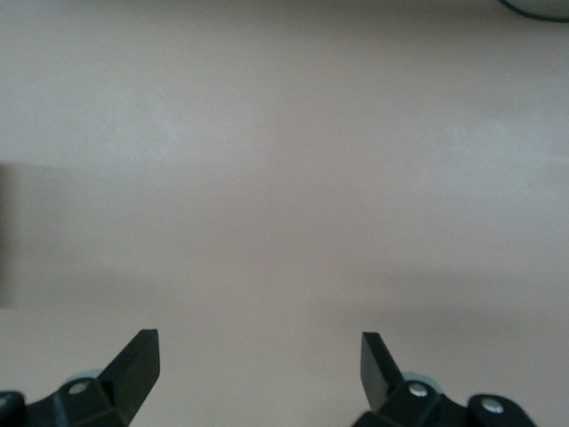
Along the camera's viewing axis, pixel (x=110, y=68) is 56.0 centimetres out.
Along the camera's viewing axis, pixel (x=121, y=355) is 12.6 centimetres out.
Relative to the camera, pixel (x=419, y=377) sits at a depth of 58.4 centimetres.
Pixel (x=63, y=178) lies at roughly 57.7 centimetres from the camera.
By my estimate, pixel (x=99, y=243) is 58.4 centimetres from the camera.
